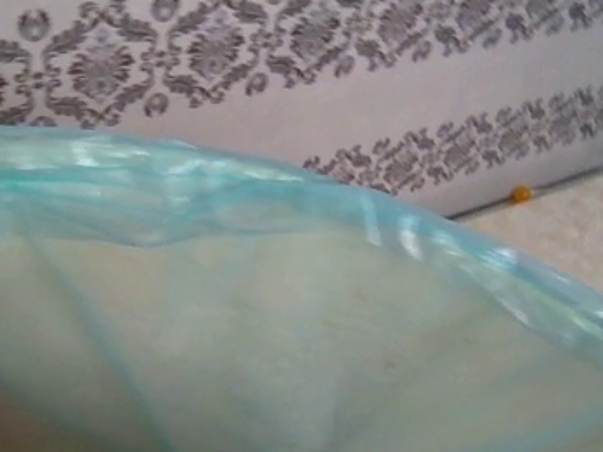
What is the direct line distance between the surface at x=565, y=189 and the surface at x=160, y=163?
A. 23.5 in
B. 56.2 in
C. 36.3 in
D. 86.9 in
A.
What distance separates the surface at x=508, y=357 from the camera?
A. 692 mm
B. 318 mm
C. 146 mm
C.
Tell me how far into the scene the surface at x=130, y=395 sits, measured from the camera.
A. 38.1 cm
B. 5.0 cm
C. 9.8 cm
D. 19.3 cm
D.
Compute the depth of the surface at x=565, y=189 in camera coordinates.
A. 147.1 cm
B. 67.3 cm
B.
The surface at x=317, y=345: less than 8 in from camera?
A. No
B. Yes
B.
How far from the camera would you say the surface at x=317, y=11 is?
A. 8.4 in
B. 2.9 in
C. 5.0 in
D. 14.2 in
D.
